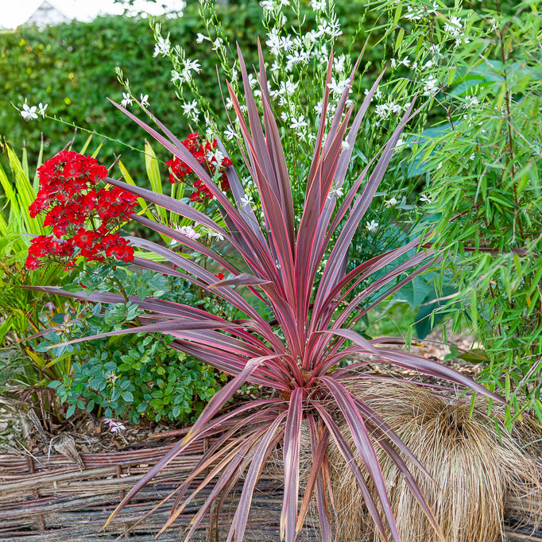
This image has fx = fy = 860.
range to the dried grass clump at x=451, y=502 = 1506 mm
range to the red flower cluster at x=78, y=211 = 1563 mm
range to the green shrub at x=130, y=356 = 1644 mm
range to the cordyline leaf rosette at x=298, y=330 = 1622 mm
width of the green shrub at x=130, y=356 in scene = 349 mm
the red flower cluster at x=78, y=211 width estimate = 203 mm
